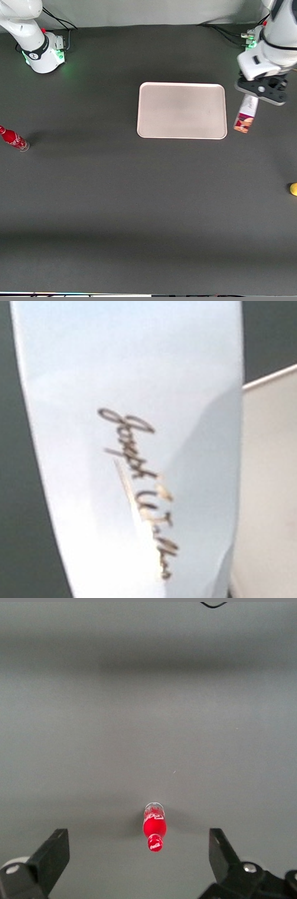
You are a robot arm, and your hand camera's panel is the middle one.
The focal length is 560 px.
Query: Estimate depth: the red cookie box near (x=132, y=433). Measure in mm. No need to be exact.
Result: Approximately 92 mm.
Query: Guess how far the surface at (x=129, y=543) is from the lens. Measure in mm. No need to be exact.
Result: The surface at (x=129, y=543) sits about 94 mm away.
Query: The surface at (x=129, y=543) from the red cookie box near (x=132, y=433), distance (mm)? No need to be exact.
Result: I get 19 mm.
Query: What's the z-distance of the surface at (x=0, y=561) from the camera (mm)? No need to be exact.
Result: It's about 516 mm away.
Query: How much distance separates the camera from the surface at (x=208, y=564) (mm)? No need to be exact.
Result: 97 mm.
